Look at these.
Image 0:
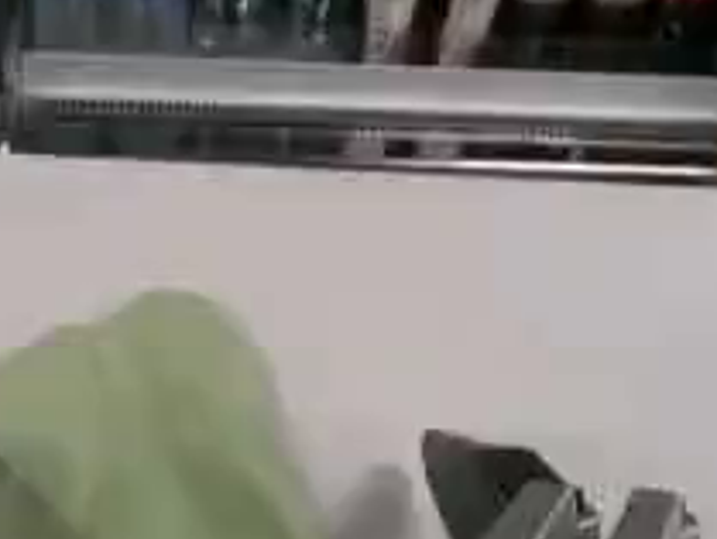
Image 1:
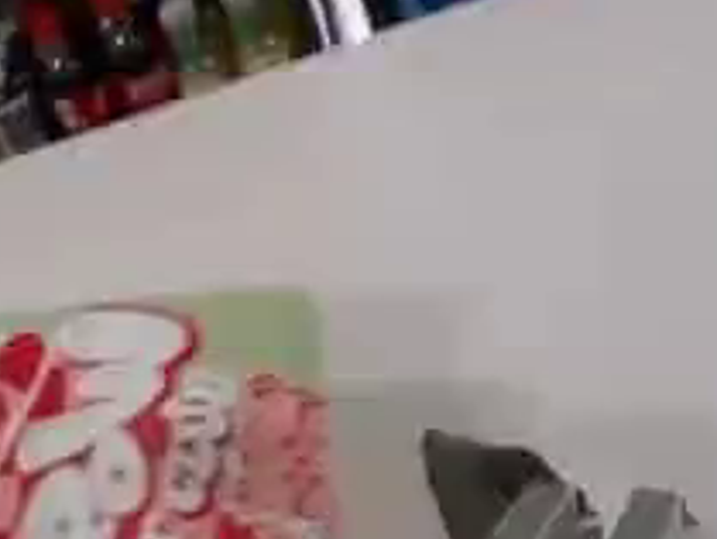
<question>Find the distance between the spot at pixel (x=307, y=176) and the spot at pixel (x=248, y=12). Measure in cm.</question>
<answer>The distance is about 83.8 cm.</answer>
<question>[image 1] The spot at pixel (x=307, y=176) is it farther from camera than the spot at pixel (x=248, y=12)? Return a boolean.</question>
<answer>False</answer>
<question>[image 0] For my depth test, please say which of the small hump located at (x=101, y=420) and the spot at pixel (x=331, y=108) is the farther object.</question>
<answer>Looks like the spot at pixel (x=331, y=108).</answer>
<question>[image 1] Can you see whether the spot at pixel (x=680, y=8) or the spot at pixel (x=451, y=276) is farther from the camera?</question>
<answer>The spot at pixel (x=680, y=8), it's more distant.</answer>
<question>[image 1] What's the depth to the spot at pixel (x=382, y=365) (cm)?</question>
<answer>Its depth is about 31.1 cm.</answer>
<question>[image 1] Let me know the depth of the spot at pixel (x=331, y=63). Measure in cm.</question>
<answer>Estimated at 46.8 cm.</answer>
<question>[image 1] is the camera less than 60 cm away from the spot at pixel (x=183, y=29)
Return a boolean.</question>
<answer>False</answer>
